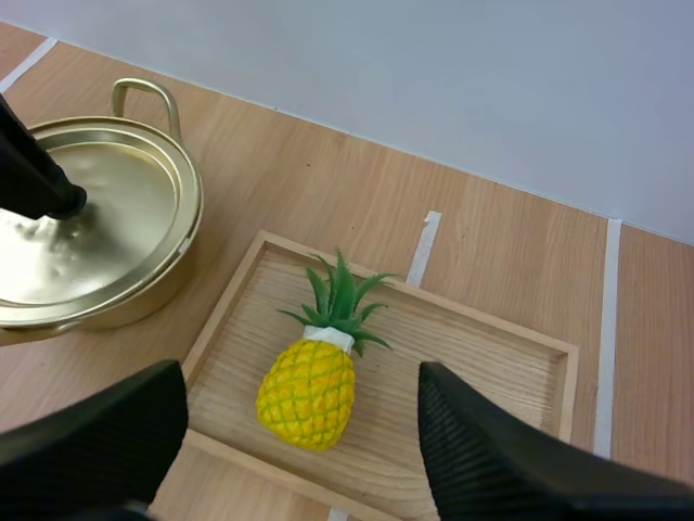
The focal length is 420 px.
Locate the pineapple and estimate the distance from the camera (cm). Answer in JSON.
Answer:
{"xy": [309, 392], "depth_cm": 24.0}

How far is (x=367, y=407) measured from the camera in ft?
0.964

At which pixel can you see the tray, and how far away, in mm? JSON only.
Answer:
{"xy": [488, 380], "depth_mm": 307}

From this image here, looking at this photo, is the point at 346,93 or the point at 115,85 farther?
the point at 346,93

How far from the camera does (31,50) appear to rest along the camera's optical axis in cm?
44.4

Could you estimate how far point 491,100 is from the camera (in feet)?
1.092

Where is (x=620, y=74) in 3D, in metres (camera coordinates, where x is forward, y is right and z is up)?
(0.282, 0.184, 0.129)

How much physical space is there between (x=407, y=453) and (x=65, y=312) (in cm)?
23.0

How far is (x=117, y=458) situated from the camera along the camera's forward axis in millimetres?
83

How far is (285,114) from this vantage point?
42.6 cm

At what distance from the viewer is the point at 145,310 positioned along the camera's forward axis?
30.6 cm

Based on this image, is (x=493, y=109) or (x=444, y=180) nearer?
(x=493, y=109)

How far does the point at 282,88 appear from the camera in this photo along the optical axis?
40.1 centimetres

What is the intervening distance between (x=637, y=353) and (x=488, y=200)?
176 millimetres

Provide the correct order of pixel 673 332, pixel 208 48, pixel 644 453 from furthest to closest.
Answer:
pixel 208 48
pixel 673 332
pixel 644 453

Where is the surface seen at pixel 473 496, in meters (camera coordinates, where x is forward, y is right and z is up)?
(0.077, 0.023, -0.043)

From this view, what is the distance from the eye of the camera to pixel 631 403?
31.5 cm

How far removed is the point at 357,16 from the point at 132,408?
315 millimetres
